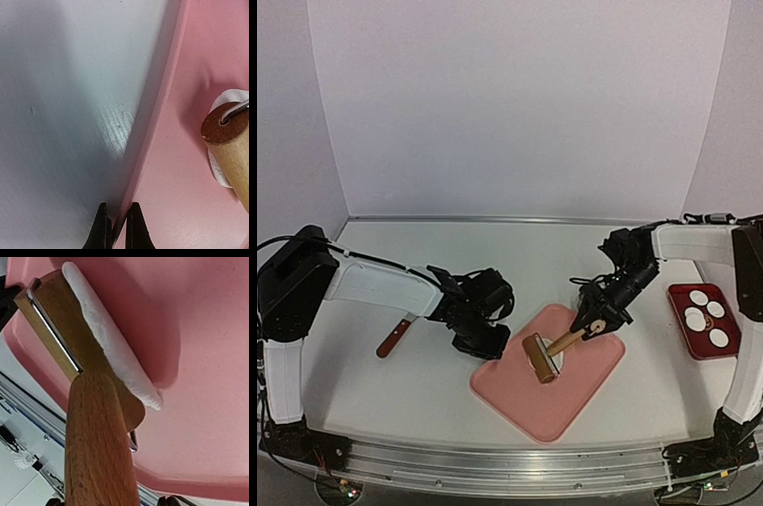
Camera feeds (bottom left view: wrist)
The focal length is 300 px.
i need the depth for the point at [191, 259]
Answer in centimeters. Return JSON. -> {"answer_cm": 10.5}
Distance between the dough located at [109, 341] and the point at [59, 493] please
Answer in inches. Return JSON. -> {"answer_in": 35.8}
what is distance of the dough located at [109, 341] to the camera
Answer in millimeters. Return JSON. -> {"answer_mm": 142}
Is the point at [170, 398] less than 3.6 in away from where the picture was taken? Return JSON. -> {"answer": false}
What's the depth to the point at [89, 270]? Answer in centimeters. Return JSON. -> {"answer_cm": 14.7}
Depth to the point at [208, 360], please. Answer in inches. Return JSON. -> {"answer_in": 5.4}
